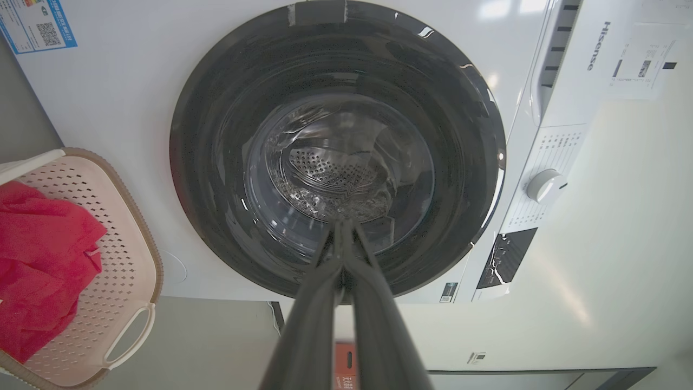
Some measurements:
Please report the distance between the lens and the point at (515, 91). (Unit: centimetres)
It's 33.5 centimetres away.
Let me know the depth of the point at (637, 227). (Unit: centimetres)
About 52.1 centimetres.
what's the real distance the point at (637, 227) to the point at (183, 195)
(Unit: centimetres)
Best guess: 88.2 centimetres.
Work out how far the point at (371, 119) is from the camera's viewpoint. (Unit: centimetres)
I'd estimate 39.0 centimetres.
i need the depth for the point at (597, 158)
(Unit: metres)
I'd estimate 0.433 metres.
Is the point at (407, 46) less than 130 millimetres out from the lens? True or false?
False.
